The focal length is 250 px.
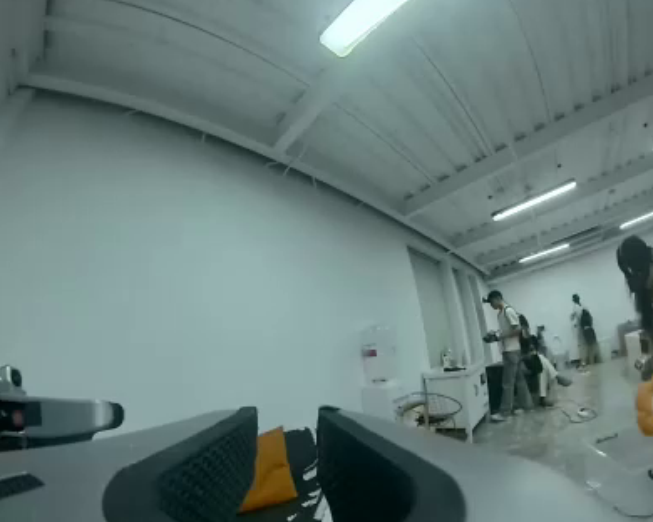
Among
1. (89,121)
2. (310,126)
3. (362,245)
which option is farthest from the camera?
(362,245)

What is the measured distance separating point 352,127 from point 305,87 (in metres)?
0.547

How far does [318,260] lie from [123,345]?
151.2 centimetres

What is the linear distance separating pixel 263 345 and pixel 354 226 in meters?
1.575

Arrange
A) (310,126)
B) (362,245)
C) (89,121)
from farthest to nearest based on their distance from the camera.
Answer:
(362,245), (310,126), (89,121)

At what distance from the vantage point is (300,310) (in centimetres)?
177.7

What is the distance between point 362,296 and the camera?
2.307 meters

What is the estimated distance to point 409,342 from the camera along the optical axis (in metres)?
2.614

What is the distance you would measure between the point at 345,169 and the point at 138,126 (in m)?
1.852

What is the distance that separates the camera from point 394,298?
2.671 metres

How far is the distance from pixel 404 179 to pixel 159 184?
2361 mm

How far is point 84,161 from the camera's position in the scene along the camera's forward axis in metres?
1.059

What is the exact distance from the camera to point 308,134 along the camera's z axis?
2005 mm

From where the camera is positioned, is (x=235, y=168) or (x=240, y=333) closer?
(x=240, y=333)

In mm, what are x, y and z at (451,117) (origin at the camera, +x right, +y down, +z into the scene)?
(1085, -1224, 1945)

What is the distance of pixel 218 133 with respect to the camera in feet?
5.261

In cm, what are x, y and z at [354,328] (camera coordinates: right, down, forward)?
(23.9, 56.9, 208.4)

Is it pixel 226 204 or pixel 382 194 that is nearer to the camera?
pixel 226 204

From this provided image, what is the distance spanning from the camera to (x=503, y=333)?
2.798m

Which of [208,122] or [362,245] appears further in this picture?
[362,245]

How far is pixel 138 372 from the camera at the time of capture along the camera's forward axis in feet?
3.183

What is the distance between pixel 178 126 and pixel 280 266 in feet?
4.402

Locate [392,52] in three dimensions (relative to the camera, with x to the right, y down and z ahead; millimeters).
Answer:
(466, -1370, 1409)
